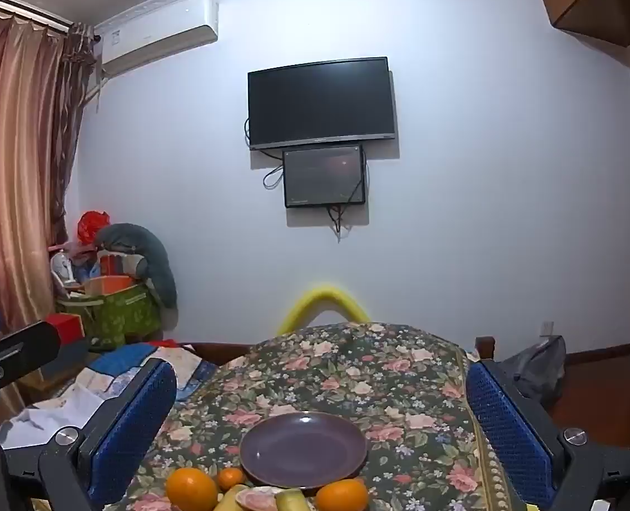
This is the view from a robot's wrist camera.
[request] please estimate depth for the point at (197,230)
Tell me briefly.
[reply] I'd say 6.0 ft.
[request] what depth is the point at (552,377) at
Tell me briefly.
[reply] That's 4.1 ft.
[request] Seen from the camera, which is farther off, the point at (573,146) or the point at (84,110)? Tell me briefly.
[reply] the point at (84,110)
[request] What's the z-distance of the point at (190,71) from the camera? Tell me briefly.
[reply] Approximately 5.7 ft.
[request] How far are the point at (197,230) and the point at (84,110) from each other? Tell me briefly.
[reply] That's roughly 4.4 ft.
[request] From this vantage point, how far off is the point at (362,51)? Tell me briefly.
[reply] It's 5.1 ft away.
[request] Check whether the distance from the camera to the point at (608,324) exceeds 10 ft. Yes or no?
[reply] no
